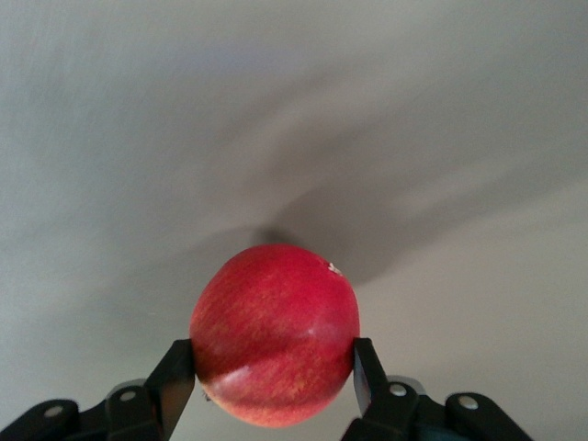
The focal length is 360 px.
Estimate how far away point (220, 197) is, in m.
0.18
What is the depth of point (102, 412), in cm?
10.8
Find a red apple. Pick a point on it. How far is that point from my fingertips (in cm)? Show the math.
Where the fingertips would meet: pixel (272, 351), depth: about 16.4 cm
Red apple: pixel (274, 323), depth: about 13.3 cm
Ahead = object depth - fingertip depth = 13.3 - 16.4 = -3.1 cm
Right of the fingertips: about 0.3 cm
Down from the fingertips: about -2.2 cm
Distance = sqrt(ahead^2 + right^2 + down^2) = sqrt((-3.1)^2 + 0.3^2 + (-2.2)^2) = 3.8 cm
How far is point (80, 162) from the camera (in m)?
0.17
